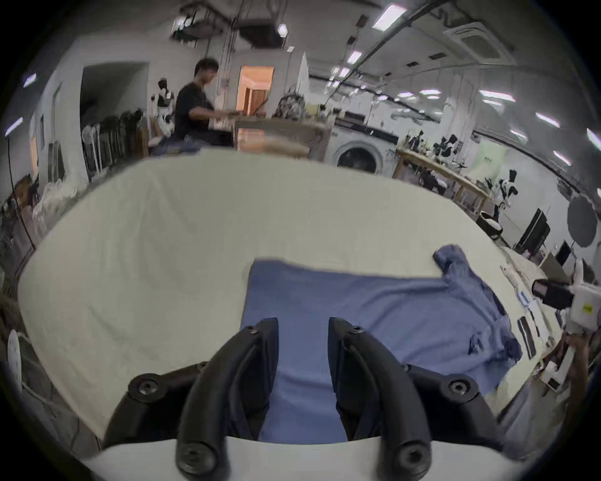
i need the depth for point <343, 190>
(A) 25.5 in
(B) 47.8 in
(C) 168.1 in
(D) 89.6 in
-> A
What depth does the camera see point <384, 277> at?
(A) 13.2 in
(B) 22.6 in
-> A
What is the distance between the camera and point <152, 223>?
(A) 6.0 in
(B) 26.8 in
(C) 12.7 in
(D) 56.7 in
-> C
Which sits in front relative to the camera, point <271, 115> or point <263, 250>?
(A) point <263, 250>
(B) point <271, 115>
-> A
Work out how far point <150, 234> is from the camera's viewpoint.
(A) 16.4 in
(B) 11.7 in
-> B
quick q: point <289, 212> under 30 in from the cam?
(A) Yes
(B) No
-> A
